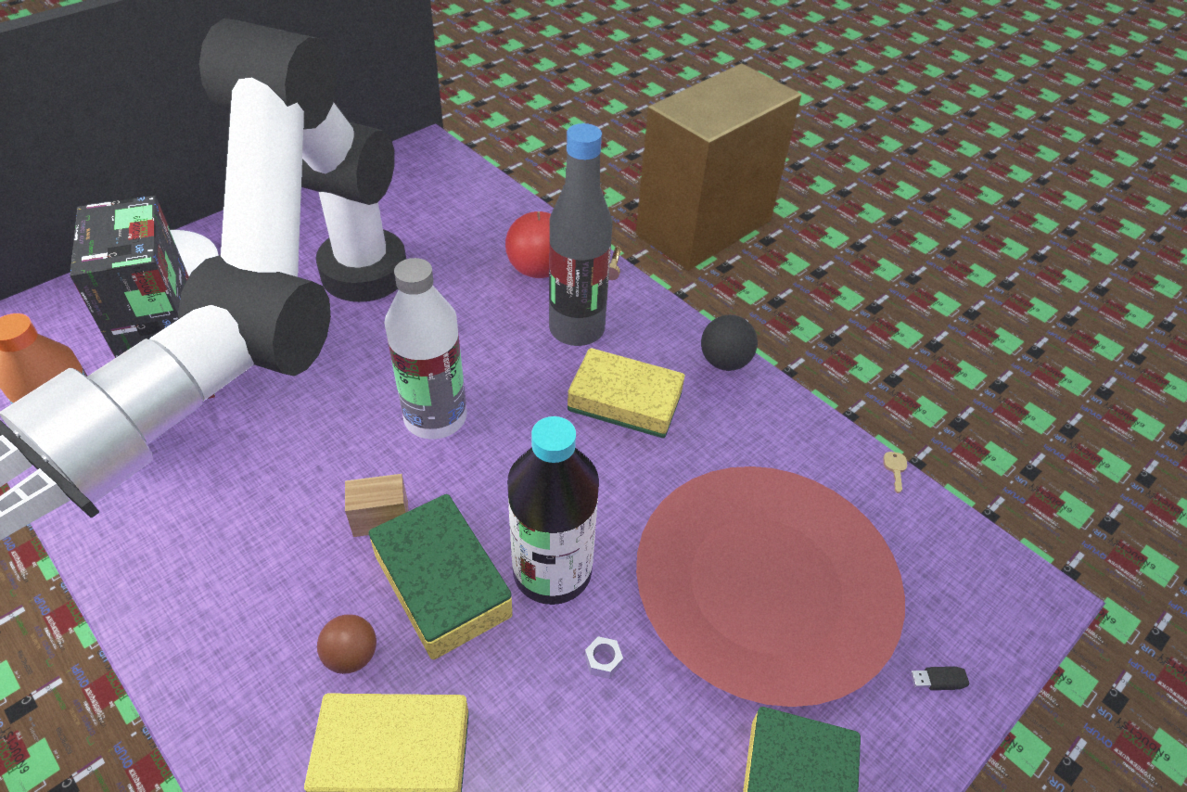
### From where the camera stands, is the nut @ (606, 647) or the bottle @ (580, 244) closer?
the nut

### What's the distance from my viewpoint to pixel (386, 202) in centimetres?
approximately 103.1 cm

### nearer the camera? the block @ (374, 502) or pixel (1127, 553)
the block @ (374, 502)

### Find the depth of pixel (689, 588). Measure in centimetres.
approximately 69.5 cm

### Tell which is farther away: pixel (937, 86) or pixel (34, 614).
pixel (937, 86)

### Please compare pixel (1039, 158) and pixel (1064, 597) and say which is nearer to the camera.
pixel (1064, 597)

